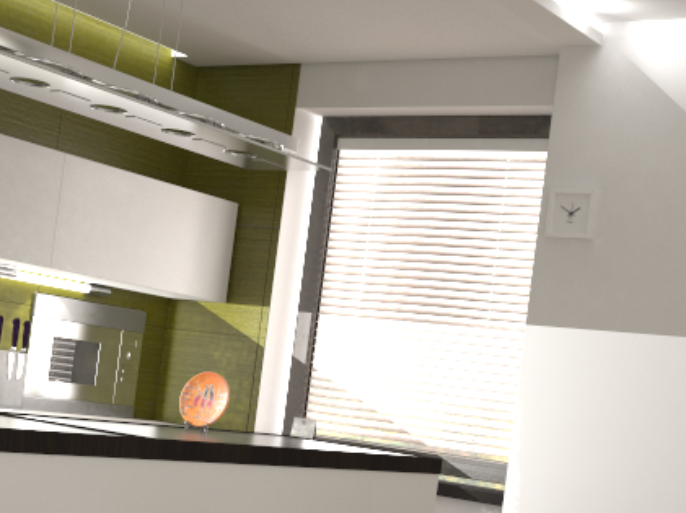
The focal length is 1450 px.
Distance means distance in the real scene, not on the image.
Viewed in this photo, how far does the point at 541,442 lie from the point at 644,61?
140cm

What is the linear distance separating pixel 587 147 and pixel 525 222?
0.53m

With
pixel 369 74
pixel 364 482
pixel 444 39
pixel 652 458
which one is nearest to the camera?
pixel 364 482

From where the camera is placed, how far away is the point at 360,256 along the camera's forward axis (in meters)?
6.11

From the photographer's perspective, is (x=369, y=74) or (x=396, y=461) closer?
(x=396, y=461)

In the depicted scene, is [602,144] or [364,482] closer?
[364,482]

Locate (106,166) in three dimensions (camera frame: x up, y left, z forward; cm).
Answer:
(34, 90, 555)

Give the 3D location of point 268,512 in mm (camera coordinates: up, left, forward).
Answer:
(-720, 211, 4025)

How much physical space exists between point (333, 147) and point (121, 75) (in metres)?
2.42

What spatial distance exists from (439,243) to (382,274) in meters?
0.29

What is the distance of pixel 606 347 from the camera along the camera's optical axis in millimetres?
5109

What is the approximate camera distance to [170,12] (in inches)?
220

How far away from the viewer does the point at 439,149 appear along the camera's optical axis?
5.95 m

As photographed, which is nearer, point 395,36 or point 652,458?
point 652,458

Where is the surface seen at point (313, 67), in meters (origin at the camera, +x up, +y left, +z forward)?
(0.79, 0.12, 6.15)

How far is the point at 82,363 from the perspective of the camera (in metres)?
5.94

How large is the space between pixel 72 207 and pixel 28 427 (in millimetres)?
2071

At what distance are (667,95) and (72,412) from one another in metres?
2.66

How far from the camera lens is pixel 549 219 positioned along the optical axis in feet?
17.3

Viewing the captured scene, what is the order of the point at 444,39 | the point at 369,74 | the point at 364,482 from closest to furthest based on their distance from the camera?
the point at 364,482 → the point at 444,39 → the point at 369,74

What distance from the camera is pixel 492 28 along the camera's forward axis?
5.25m

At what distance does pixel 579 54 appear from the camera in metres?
5.35

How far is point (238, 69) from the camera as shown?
6.37 meters
